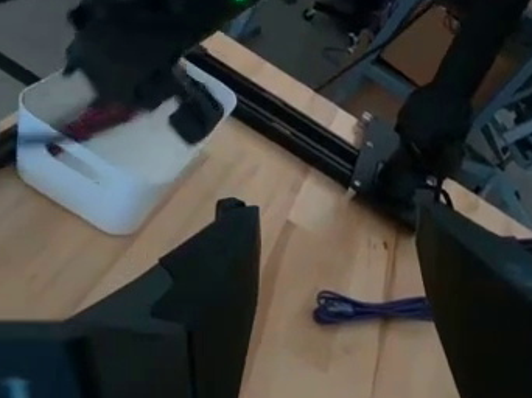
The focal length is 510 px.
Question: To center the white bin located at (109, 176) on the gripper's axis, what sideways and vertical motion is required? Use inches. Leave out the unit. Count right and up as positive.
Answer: [-6.5, -4.2]

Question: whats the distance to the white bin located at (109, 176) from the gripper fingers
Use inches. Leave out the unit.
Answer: 13.1

